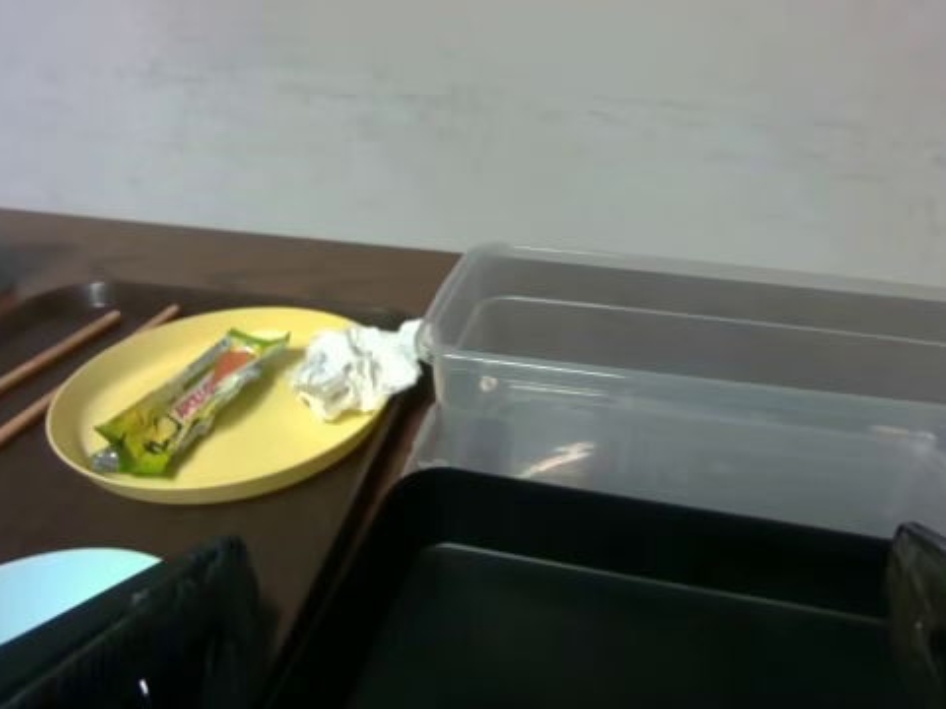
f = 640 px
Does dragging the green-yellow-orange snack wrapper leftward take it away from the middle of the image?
Yes
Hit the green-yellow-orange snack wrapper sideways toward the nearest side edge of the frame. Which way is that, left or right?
Left
